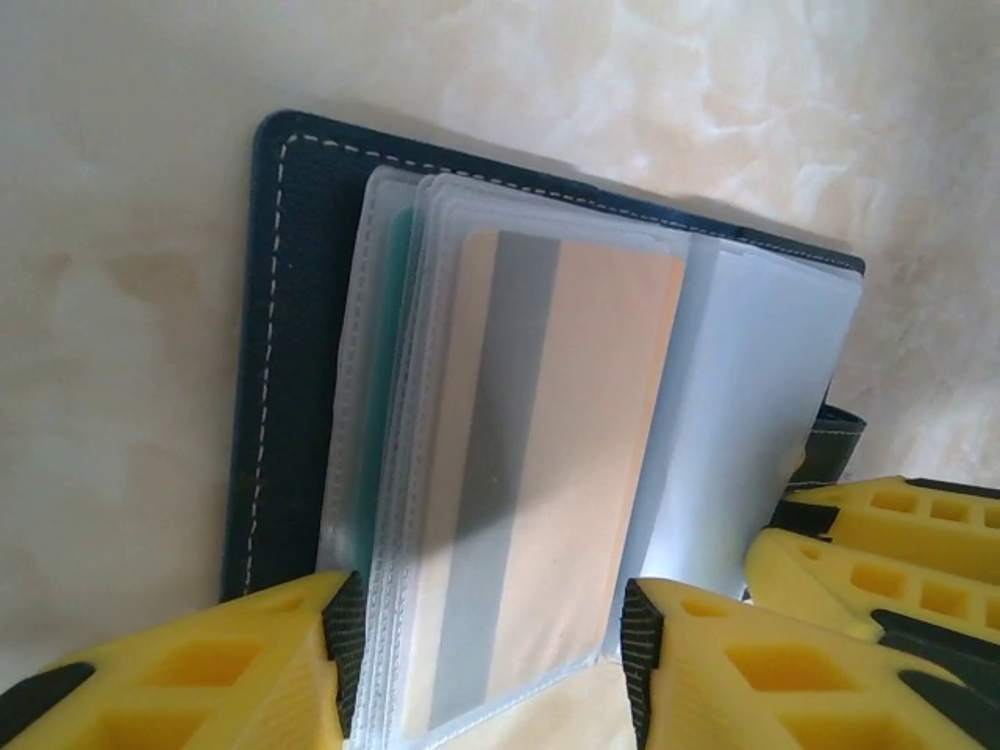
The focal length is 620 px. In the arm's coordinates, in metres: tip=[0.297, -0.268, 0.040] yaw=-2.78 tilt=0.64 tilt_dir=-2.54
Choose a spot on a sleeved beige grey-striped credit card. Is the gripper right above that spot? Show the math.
Sleeved beige grey-striped credit card: pixel (578, 436)
Going straight down, the gripper lands at: (456, 569)
Gap right in the image ≈ 0.028 m
Gap up in the image ≈ 0.016 m
Image right, in the arm's axes = (cos(yaw), sin(yaw)) = (cos(-2.78), sin(-2.78)) = (-0.935, -0.354)
Image up, in the arm's axes = (-sin(yaw), cos(yaw)) = (0.354, -0.935)
Move = gap right × image right + gap up × image up = 0.028 × (-0.935, -0.354) + 0.016 × (0.354, -0.935) = (-0.021, -0.025) m
New position = tip + move = (0.297, -0.268) + (-0.021, -0.025) = (0.276, -0.293) m
Distance to move = √((-0.021)² + (-0.025)²) = 0.033 m
Lined up (within 0.02 m)? 0.033 ≥ 0.02, so no
